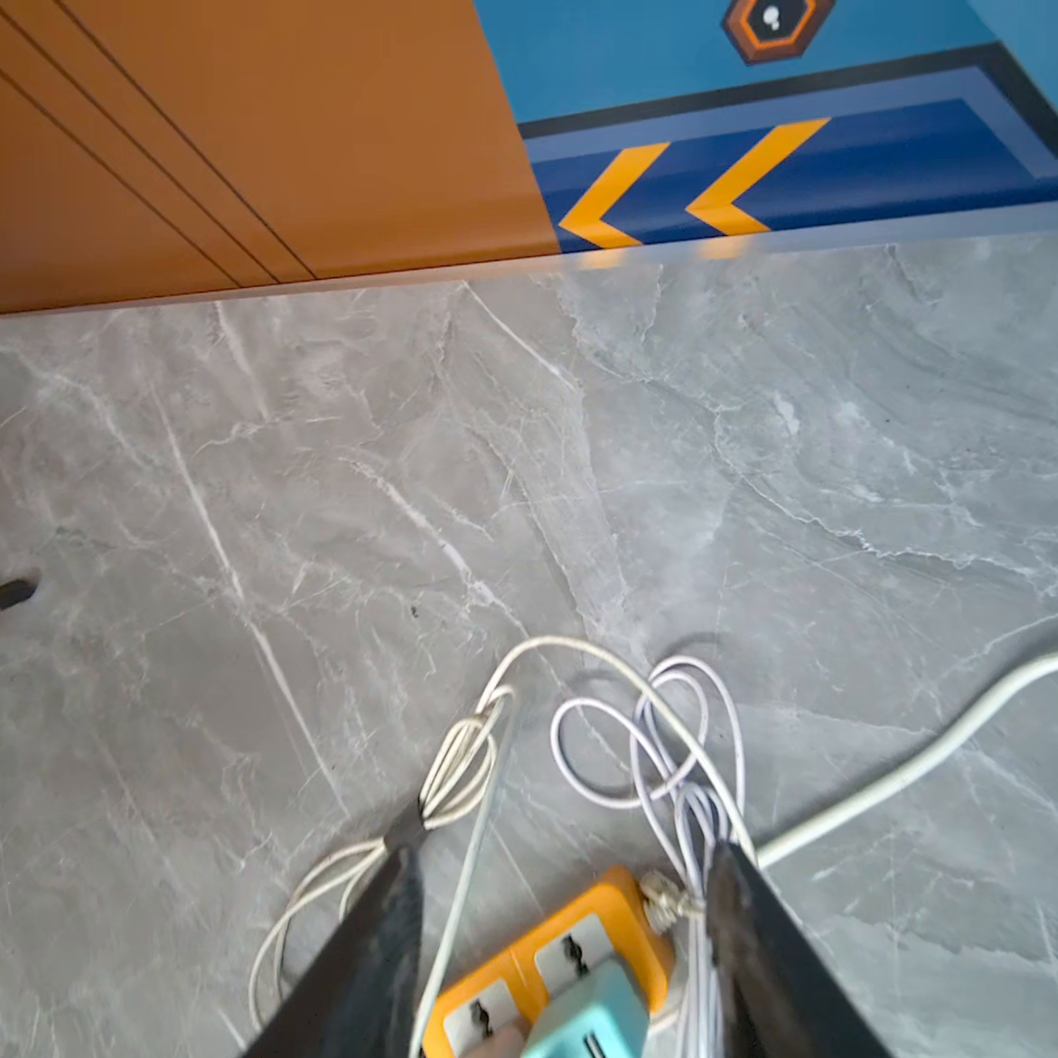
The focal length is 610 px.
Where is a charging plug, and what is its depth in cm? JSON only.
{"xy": [594, 1025], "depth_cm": 21.8}
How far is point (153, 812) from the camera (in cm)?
37.2
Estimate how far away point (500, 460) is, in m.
0.377
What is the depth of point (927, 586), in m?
0.296
